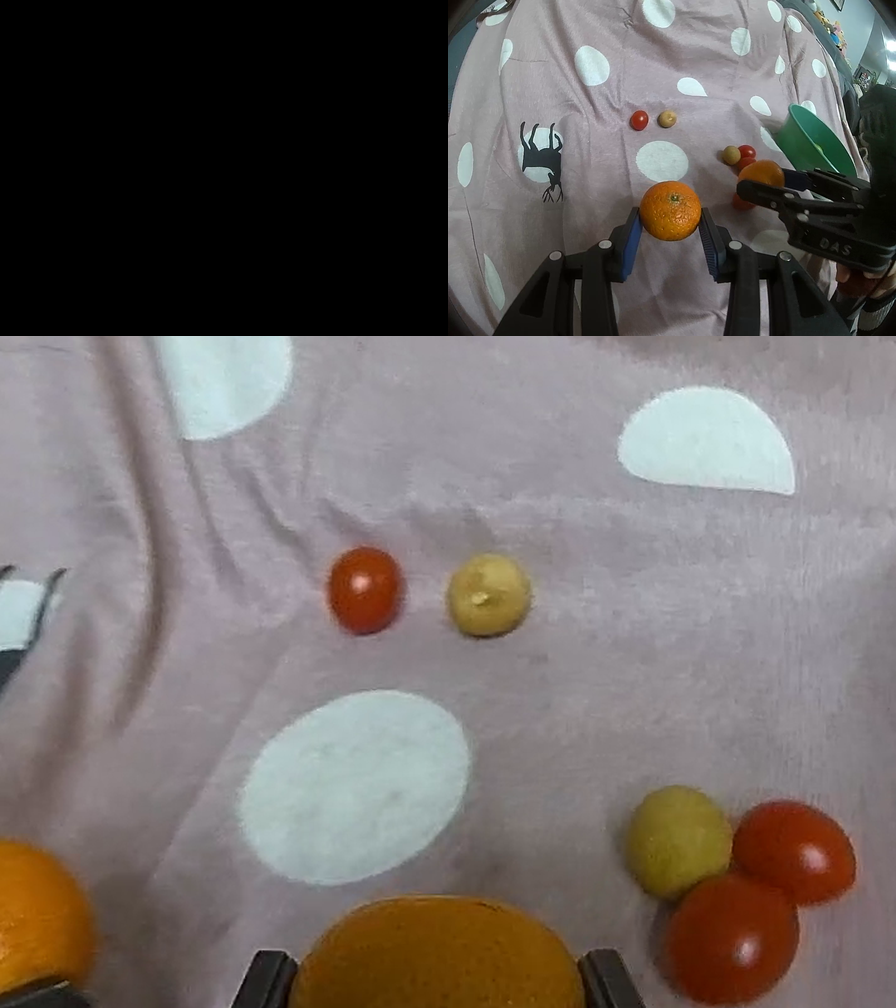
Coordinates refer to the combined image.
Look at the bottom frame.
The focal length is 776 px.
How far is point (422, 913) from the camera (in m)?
0.108
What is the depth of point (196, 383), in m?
0.265
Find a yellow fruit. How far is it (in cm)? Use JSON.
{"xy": [487, 594], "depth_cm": 23.9}
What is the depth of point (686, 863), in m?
0.168
